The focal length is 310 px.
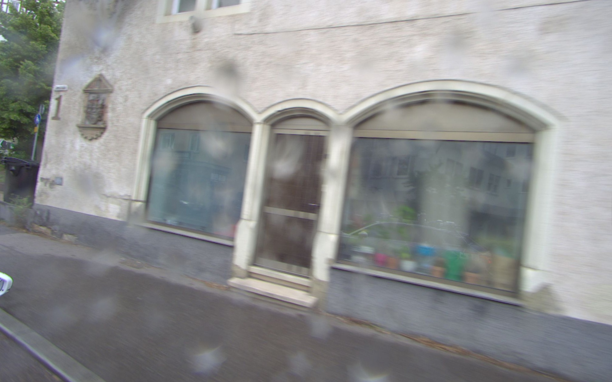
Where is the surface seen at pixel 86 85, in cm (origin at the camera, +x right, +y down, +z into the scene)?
(-423, -210, 604)

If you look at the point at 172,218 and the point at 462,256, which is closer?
the point at 462,256

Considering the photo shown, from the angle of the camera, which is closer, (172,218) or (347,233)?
(347,233)

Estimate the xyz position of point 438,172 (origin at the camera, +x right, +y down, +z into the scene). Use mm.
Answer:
(1728, -347, 4157)

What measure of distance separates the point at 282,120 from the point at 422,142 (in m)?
1.98

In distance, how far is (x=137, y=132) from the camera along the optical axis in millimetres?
5534

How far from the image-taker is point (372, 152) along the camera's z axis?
4.56 metres

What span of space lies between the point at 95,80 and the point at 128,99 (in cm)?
97

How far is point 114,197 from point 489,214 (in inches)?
236

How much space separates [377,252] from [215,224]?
2.87 m

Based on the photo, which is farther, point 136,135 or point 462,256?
point 136,135

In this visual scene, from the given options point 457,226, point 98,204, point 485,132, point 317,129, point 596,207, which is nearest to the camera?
point 596,207

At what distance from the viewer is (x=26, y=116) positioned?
1360cm

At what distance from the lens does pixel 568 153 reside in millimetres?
3168

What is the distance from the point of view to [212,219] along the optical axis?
552 centimetres

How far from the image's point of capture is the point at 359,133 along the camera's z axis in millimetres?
4166

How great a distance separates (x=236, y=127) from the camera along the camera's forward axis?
493 cm

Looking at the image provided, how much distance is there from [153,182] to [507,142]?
5467 millimetres

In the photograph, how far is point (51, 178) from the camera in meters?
6.40

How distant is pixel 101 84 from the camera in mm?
5946

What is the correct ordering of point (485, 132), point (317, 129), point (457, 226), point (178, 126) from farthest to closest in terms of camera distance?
point (178, 126) → point (317, 129) → point (457, 226) → point (485, 132)

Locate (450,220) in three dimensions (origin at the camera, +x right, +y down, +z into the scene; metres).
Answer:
(1.85, 0.26, 4.06)

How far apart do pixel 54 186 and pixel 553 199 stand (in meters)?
8.23
